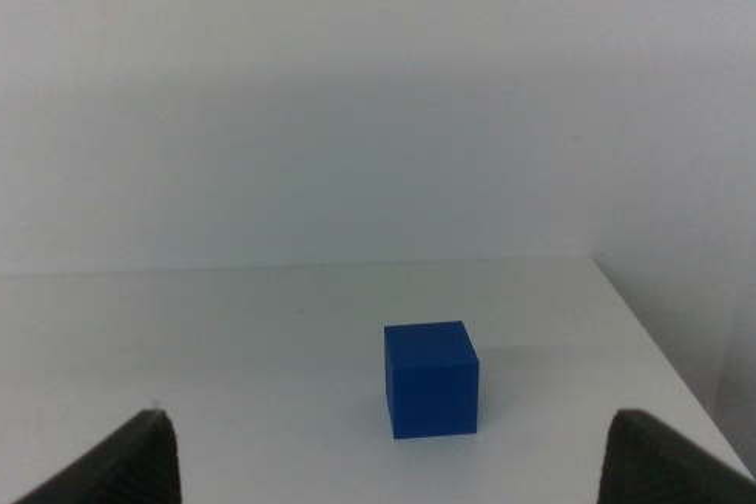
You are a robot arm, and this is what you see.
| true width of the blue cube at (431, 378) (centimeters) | 5.3 |
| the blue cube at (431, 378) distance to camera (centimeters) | 39.3 |
